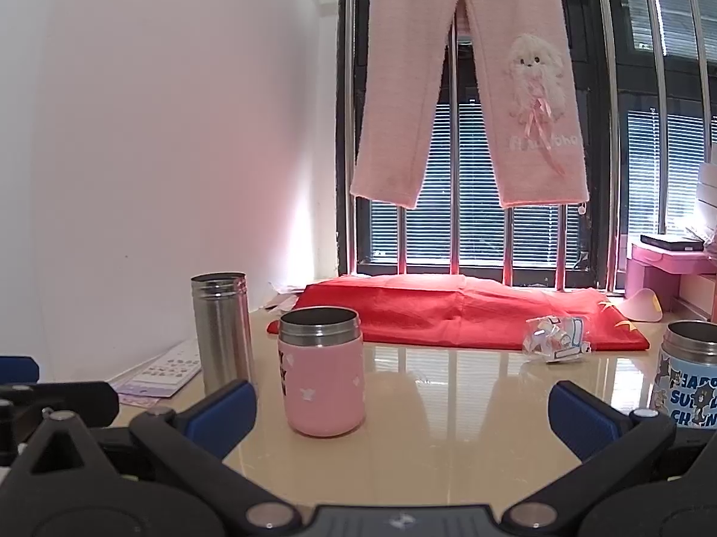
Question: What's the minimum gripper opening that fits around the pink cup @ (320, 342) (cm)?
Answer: 8 centimetres

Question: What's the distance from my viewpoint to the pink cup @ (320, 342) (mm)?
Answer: 391 millimetres

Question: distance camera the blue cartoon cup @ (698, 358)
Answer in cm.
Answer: 31 centimetres

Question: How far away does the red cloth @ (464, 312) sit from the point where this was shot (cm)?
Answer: 83 centimetres

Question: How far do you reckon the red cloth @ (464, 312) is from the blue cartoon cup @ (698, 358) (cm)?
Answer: 53 centimetres

